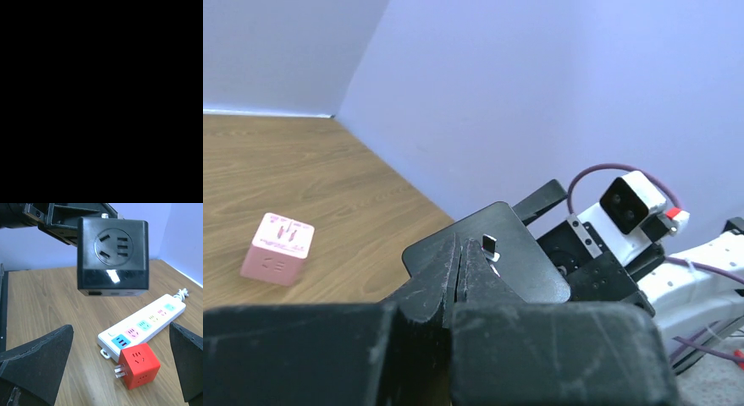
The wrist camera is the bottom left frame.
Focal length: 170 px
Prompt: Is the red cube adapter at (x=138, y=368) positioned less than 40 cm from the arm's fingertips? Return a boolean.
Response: True

